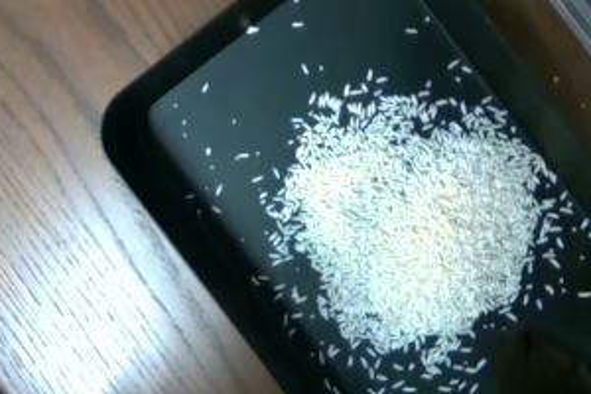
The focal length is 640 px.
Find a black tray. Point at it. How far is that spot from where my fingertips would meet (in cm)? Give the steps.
Where the fingertips would meet: at (211, 361), depth ~ 9.5 cm
Black tray: at (363, 6), depth ~ 34.2 cm
Forward = object depth - fingertip depth = 34.2 - 9.5 = 24.7 cm
Right of the fingertips ~ 7.9 cm
Down from the fingertips ~ -10.2 cm
Distance = sqrt(forward**2 + right**2 + down**2) = sqrt(24.7**2 + 7.9**2 + (-10.2)**2) = 27.9 cm
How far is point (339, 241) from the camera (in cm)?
35.0
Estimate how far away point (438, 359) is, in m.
0.347
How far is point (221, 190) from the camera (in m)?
0.357
